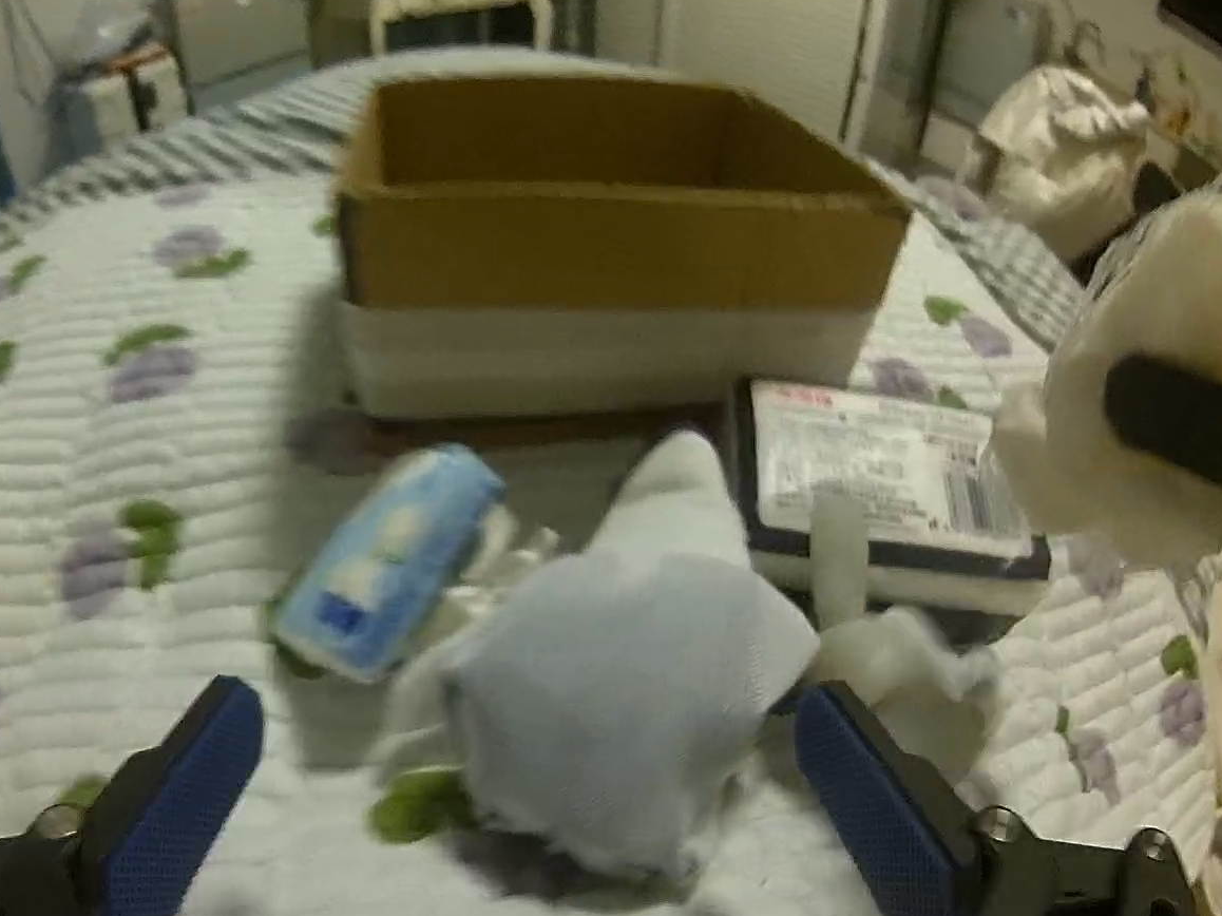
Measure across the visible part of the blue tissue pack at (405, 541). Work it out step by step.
Real size ≈ 7.8 cm
Edges: (314, 666), (472, 451)
Size in the image = √((472 - 314)² + (666 - 451)²) = 267 px
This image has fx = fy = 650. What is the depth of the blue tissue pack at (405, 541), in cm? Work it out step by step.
Distance = focal length × real size / size in the image = 650 × 7.8 / 267 = 19.0 cm
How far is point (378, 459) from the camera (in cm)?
25.5
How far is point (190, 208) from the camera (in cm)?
37.6
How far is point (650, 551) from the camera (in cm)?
16.2
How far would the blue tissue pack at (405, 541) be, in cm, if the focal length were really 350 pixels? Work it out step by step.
Distance = focal length × real size / size in the image = 350 × 7.8 / 267 = 10.2 cm
